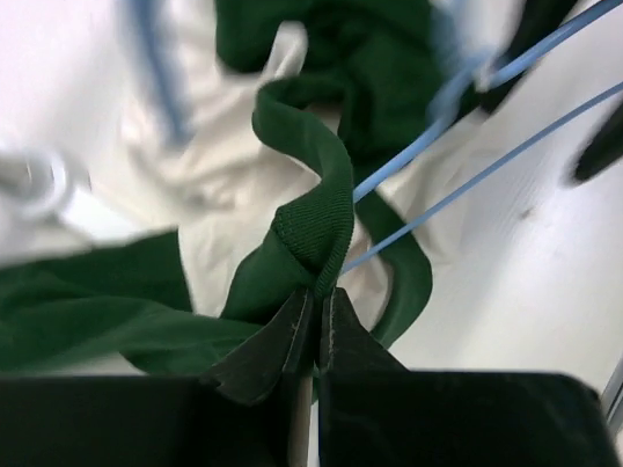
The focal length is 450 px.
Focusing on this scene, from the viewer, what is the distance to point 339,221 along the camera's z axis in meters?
0.132

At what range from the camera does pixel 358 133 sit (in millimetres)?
295

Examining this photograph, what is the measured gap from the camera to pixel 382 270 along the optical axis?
0.308 m

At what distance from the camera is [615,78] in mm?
328

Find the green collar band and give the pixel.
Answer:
[309,213]

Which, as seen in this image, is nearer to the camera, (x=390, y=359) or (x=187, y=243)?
(x=390, y=359)

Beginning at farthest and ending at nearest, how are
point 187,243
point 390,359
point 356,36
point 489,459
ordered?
point 187,243
point 356,36
point 390,359
point 489,459

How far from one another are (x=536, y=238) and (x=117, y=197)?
1.046 ft

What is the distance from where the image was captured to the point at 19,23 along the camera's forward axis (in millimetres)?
359

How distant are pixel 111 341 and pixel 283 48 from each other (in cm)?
21.7

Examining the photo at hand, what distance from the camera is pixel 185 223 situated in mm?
340

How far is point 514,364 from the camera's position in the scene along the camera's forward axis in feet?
1.083

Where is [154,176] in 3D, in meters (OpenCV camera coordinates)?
(-0.118, -0.043, 0.350)

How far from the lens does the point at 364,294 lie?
0.311 metres

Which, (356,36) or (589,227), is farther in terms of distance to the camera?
(589,227)

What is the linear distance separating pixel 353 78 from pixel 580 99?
0.179 meters

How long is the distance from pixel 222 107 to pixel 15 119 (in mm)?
182

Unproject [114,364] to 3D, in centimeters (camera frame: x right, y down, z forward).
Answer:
(-14.2, 9.4, 32.9)
